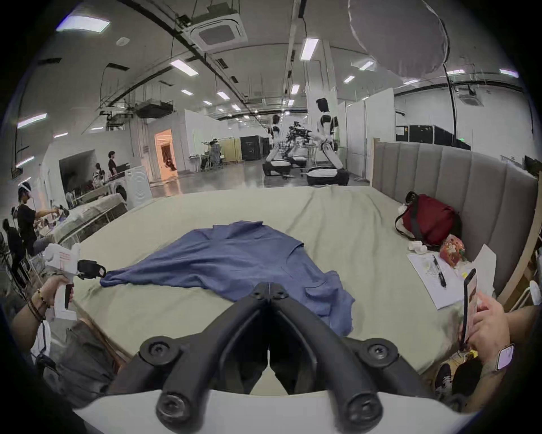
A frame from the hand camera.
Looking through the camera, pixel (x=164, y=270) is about 14.9 inches away.
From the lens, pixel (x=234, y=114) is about 275.3 inches away.
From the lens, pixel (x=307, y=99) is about 188.8 inches away.
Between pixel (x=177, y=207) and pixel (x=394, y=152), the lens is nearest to pixel (x=394, y=152).
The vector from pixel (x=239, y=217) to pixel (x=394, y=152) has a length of 37.2 inches.
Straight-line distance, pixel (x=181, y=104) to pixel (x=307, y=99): 235.0 inches.
